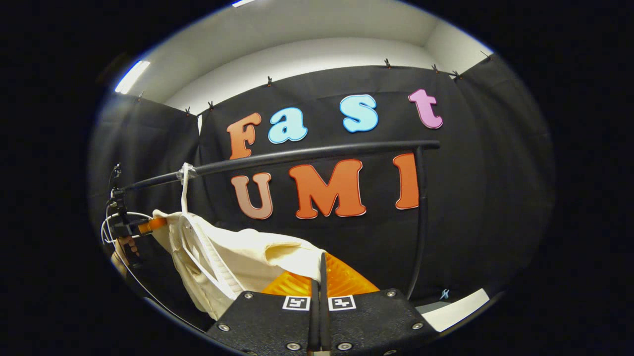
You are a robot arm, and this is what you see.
Operator: 140 cm — is the spot at (225, 109) closer than that to the camera?
Robot: Yes.
Operator: The spot at (225, 109) to the spot at (323, 292), how far?
Robot: 137.8 cm.
Operator: How far away from the viewer does the spot at (323, 292) sit?
Robot: 7.5 cm.
Operator: is the camera less than 10 cm away from the spot at (412, 282)
Robot: No.
Operator: Find the distance between the spot at (271, 155) and the camera.
Robot: 22.8 cm.
Operator: What's the distance between the spot at (271, 155) and the spot at (241, 130)?
Robot: 89.2 cm.
